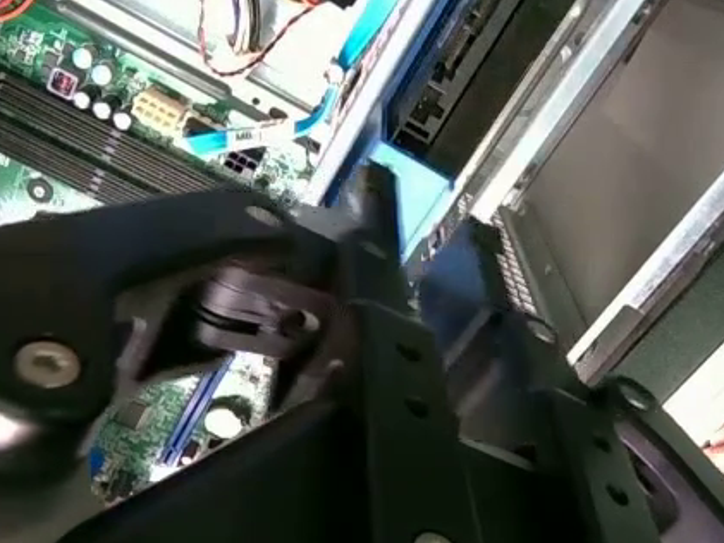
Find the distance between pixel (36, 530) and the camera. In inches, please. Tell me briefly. Estimated at 2.5 in.
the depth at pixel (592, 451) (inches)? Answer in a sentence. It's 3.5 in away.
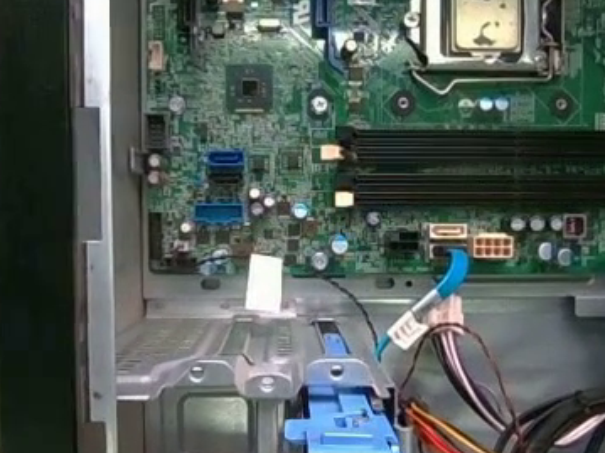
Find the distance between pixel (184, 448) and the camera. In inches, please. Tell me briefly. Estimated at 13.0 in.
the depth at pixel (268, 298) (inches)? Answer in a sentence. It's 10.3 in away.
